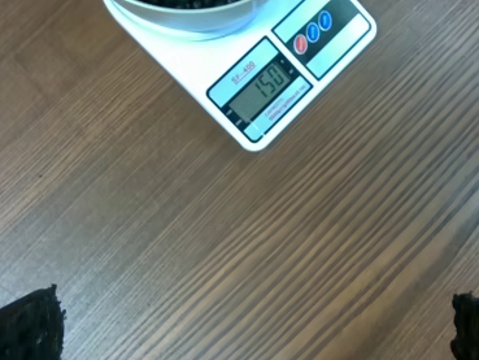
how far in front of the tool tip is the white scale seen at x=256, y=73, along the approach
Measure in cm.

25.5 centimeters

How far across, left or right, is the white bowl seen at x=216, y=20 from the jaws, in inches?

Left 1.3 inches

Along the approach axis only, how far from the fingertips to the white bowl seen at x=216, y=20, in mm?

212 millimeters

